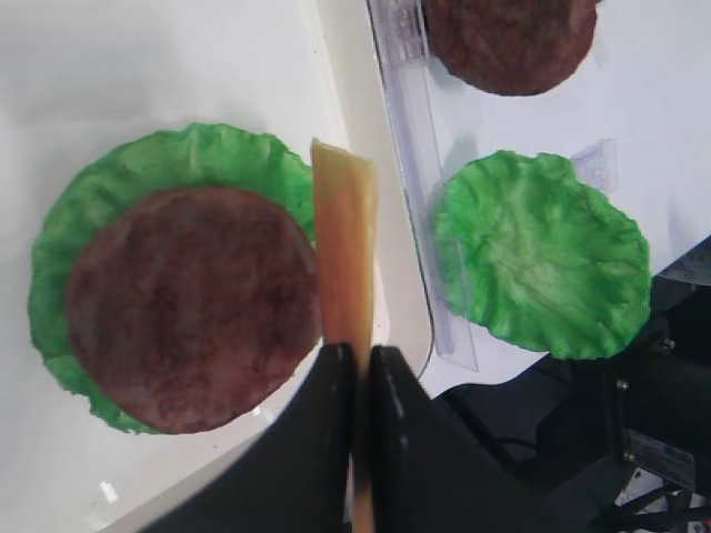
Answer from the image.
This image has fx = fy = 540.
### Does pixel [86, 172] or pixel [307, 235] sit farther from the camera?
pixel [307, 235]

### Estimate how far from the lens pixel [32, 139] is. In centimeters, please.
I'd say 19.0 cm.

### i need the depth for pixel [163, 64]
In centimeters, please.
20.9 cm, roughly.

